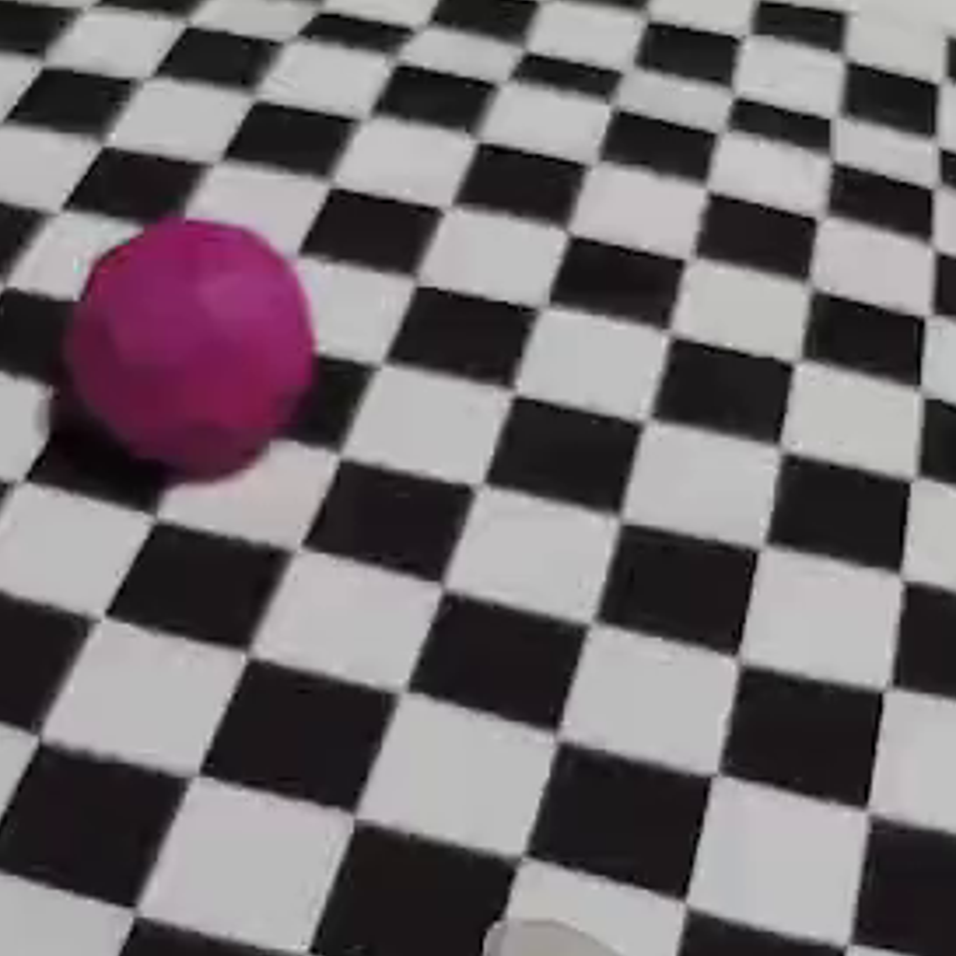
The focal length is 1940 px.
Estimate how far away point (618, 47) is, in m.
0.347
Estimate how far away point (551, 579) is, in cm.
25.4
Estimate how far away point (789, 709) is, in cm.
24.0
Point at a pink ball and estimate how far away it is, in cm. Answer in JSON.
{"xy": [190, 334], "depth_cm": 24.5}
